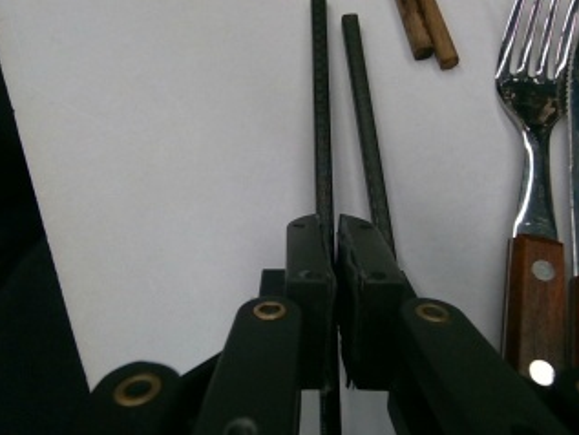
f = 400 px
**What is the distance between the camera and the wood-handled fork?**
Somewhere near 13.3 cm.

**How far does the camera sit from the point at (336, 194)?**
I'd estimate 12.9 cm.

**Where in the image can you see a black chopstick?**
(320, 108)

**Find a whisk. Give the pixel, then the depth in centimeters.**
There isn't a whisk in this view.

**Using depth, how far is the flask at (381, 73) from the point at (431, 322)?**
I don't see any flask in this image.

